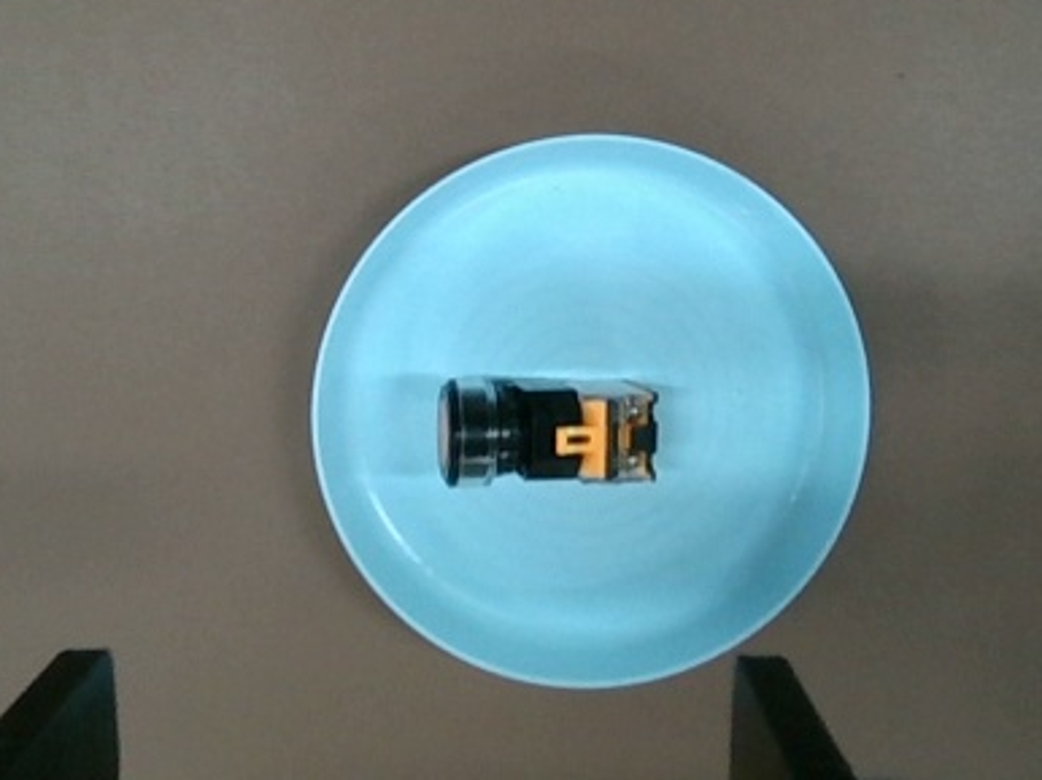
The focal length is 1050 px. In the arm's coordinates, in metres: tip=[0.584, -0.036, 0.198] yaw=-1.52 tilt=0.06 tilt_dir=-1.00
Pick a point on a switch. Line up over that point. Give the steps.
Switch: pixel (549, 435)
Going straight down, the gripper lands at: (432, 464)
Gap right in the picture ≈ 0.037 m
Gap up in the picture ≈ 0.015 m
Picture right, in the arm's axes = (cos(yaw), sin(yaw)) = (cos(-1.52), sin(-1.52)) = (0.051, -0.999)
Picture up, in the arm's axes = (-sin(yaw), cos(yaw)) = (0.999, 0.051)
Move = gap right × picture right + gap up × picture up = 0.037 × (0.051, -0.999) + 0.015 × (0.999, 0.051) = (0.017, -0.036) m
New position = tip + move = (0.584, -0.036) + (0.017, -0.036) = (0.601, -0.072) m
Length of the move = √(0.017² + (-0.036)²) = 0.040 m
Lined up already (within 0.02 m)? 0.040 ≥ 0.02, so no
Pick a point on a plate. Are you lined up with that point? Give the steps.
Plate: pixel (427, 279)
Going straight down, the gripper lands at: (432, 464)
Gap right in the picture ≈ 0.000 m
Gap up in the picture ≈ 0.063 m
Picture right, in the arm's axes = (cos(yaw), sin(yaw)) = (cos(-1.52), sin(-1.52)) = (0.051, -0.999)
Picture up, in the arm's axes = (-sin(yaw), cos(yaw)) = (0.999, 0.051)
Move = gap right × picture right + gap up × picture up = 0.000 × (0.051, -0.999) + 0.063 × (0.999, 0.051) = (0.063, 0.003) m
New position = tip + move = (0.584, -0.036) + (0.063, 0.003) = (0.647, -0.033) m
Length of the move = √(0.063² + 0.003²) = 0.063 m
Lined up (within 0.02 m)? 0.063 ≥ 0.02, so no
